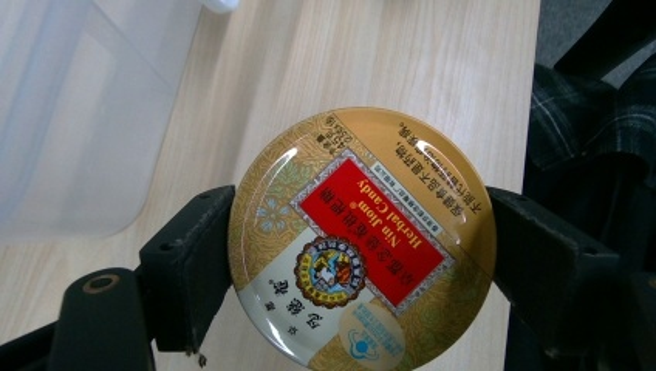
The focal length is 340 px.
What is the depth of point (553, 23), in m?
0.953
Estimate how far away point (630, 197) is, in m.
0.244
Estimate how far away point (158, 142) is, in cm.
19.7
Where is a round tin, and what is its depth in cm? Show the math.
Position in the image: (362, 238)
Edge pixels: (229, 238), (494, 238)
Apparent size = 494 - 229 = 265 px
True size ≈ 6.6 cm
Distance = focal length × true size / apparent size = 340 × 6.6 / 265 = 8.5 cm
